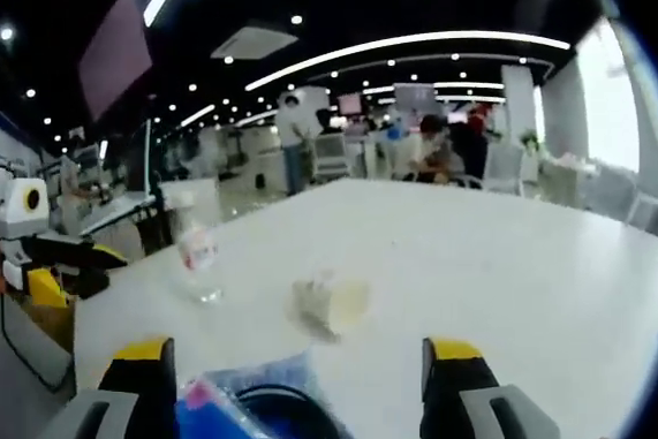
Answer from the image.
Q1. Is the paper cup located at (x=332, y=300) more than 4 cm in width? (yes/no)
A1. Yes

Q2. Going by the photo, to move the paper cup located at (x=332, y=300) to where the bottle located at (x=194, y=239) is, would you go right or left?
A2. Left

